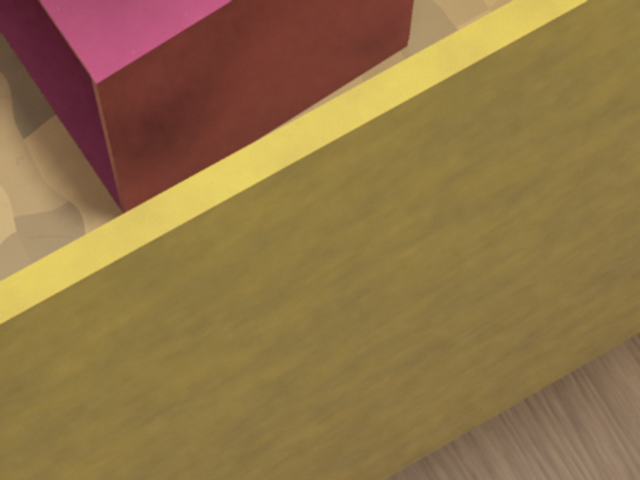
Question: Checking: how far is the point at (x=186, y=131) from my camera right now? (Unit: m)
Answer: 1.64 meters

Question: What's the z-distance of the point at (x=373, y=51) from the camera? (Unit: m)
Answer: 1.73 meters

Question: What's the camera depth reading for the point at (x=1, y=27)? (Unit: m)
Answer: 1.76 meters

Question: Distance from the point at (x=137, y=47) to the point at (x=373, y=51)? (Unit: m)
Answer: 0.31 meters

Question: Okay, the point at (x=315, y=191) versus the point at (x=73, y=206): which one's closer to the camera?
Answer: the point at (x=315, y=191)

